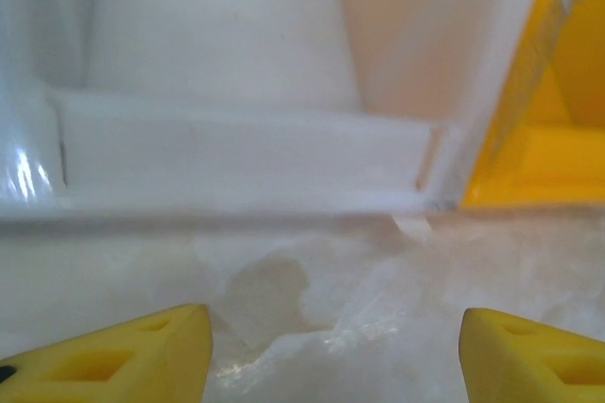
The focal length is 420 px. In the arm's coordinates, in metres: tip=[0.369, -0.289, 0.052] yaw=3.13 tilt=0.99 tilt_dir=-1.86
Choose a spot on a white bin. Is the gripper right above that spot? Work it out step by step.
White bin: at (244, 66)
Spot straight below the gripper: (287, 343)
Offset right in the picture ≈ -0.023 m
Offset up in the picture ≈ 0.096 m
Picture right, in the arm's axes = (cos(yaw), sin(yaw)) = (cos(3.13), sin(3.13)) = (-1.000, 0.012)
Picture up, in the arm's axes = (-sin(yaw), cos(yaw)) = (-0.012, -1.000)
Move = offset right · picture right + offset up · picture up = -0.023 · (-1.000, 0.012) + 0.096 · (-0.012, -1.000) = (0.022, -0.096) m
New position = tip + move = (0.369, -0.289) + (0.022, -0.096) = (0.391, -0.385) m
Distance to move = √(0.022² + (-0.096)²) = 0.098 m
Lined up (within 0.02 m)? 0.098 ≥ 0.02, so no
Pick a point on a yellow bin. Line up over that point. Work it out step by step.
Yellow bin: at (595, 137)
Spot straight below the gripper: (287, 343)
Offset right in the picture ≈ 0.086 m
Offset up in the picture ≈ 0.062 m
Picture right, in the arm's axes = (cos(yaw), sin(yaw)) = (cos(3.13), sin(3.13)) = (-1.000, 0.012)
Picture up, in the arm's axes = (-sin(yaw), cos(yaw)) = (-0.012, -1.000)
Move = offset right · picture right + offset up · picture up = 0.086 · (-1.000, 0.012) + 0.062 · (-0.012, -1.000) = (-0.087, -0.061) m
New position = tip + move = (0.369, -0.289) + (-0.087, -0.061) = (0.282, -0.350) m
Distance to move = √((-0.087)² + (-0.061)²) = 0.106 m
Already lined up (within 0.02 m)? 0.106 ≥ 0.02, so no
